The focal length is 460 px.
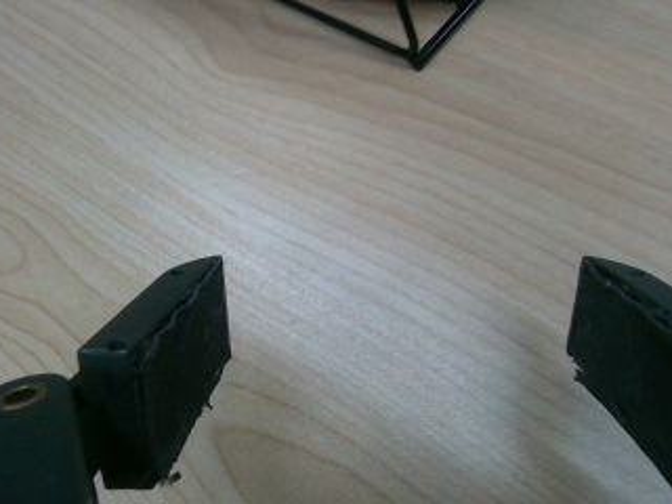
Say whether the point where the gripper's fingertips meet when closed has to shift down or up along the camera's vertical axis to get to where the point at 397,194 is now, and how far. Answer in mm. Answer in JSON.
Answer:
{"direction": "up", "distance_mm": 24}

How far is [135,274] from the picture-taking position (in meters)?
0.137

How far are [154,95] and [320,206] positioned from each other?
0.079 m

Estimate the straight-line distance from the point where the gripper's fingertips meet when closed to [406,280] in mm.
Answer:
16

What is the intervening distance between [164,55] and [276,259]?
3.91 inches

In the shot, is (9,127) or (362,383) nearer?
(362,383)

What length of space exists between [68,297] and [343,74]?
0.114 metres

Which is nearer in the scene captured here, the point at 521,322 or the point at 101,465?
the point at 101,465

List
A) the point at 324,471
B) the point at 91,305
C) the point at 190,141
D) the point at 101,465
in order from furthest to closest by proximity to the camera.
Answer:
the point at 190,141 > the point at 91,305 > the point at 324,471 > the point at 101,465

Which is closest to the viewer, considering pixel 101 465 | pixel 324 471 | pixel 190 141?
pixel 101 465

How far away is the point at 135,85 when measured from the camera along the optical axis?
171 millimetres

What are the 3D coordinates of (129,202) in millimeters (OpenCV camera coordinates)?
(-65, -16, 148)

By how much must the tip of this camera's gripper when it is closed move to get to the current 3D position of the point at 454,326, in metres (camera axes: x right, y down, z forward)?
(0.017, 0.013, 0.008)

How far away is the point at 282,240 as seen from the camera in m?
0.136

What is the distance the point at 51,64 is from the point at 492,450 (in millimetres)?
203

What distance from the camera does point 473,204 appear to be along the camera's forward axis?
0.134 metres

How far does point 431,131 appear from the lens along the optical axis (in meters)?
0.147

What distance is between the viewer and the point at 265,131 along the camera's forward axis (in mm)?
155

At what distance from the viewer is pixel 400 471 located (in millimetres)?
107

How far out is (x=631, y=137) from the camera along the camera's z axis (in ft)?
0.452

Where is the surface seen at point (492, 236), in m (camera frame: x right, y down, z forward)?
(0.045, -0.005, 0.129)

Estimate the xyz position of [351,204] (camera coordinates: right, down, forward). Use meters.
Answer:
(0.005, -0.014, 0.139)

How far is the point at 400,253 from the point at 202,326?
0.210ft

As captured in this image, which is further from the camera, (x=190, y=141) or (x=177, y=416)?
(x=190, y=141)

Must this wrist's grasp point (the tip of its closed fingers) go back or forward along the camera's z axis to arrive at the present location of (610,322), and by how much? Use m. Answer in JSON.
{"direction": "back", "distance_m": 0.033}

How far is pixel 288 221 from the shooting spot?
0.455 feet

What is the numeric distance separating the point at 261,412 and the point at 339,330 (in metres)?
0.028
